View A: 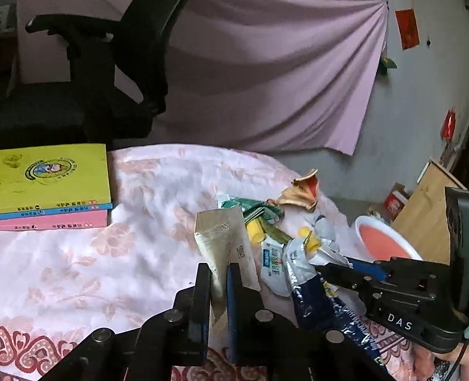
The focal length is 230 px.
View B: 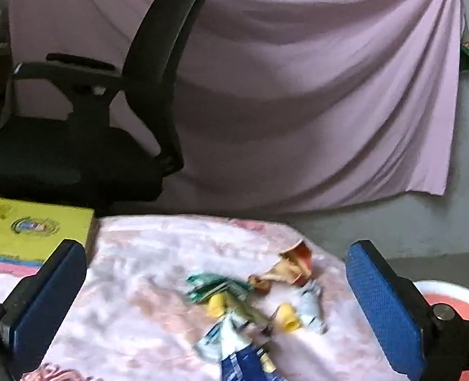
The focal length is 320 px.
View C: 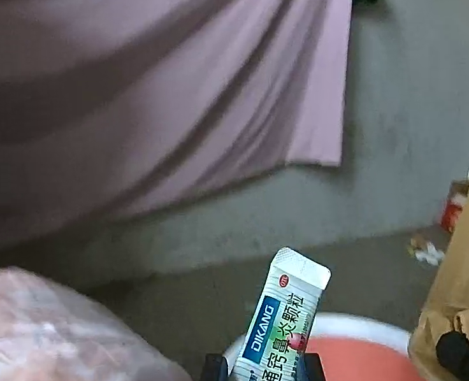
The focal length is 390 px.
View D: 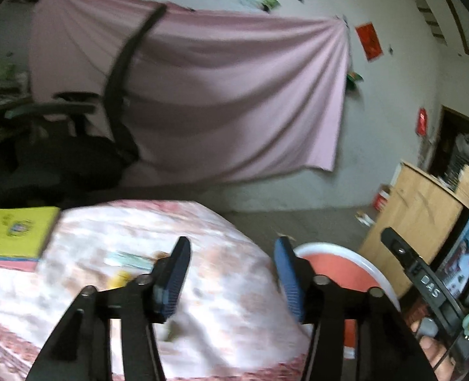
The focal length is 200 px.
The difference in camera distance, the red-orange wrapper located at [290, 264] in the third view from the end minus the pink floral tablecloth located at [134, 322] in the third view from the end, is 10 centimetres.
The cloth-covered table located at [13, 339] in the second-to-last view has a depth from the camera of 23 centimetres.
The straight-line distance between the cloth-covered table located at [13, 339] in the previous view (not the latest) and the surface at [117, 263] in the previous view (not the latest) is 98 centimetres.
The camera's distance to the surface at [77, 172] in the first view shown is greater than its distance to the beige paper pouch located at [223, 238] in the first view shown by 8 centimetres.
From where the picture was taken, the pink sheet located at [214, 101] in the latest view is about 92 centimetres away.
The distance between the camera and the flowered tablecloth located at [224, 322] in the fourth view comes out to 18 centimetres.
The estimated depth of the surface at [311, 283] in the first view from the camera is 16 centimetres.
